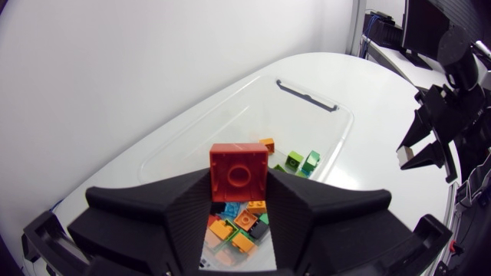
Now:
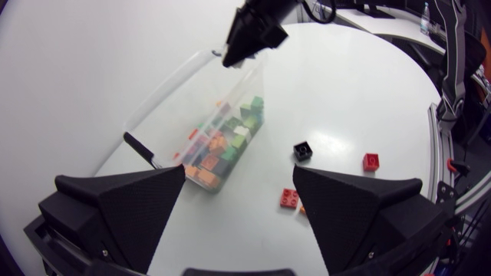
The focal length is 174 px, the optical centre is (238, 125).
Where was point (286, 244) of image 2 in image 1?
out of view
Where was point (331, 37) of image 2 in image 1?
[379, 80]
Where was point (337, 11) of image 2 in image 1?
[383, 49]
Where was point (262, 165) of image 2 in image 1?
hidden
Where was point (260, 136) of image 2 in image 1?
hidden
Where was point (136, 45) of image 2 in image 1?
[169, 36]
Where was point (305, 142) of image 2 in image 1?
hidden
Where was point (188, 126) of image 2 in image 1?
hidden
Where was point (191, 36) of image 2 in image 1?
[236, 40]
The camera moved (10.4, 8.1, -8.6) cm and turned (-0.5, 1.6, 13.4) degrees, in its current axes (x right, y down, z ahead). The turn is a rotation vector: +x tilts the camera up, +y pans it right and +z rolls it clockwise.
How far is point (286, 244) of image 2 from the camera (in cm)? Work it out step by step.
Same point in image 1: out of view, so can't triangulate
Depth by eye ≈ 24.6 cm
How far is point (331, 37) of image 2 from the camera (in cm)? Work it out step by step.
Same point in image 1: (379, 80)
Lens distortion: too large to triangulate
Depth by eye ≈ 66.6 cm
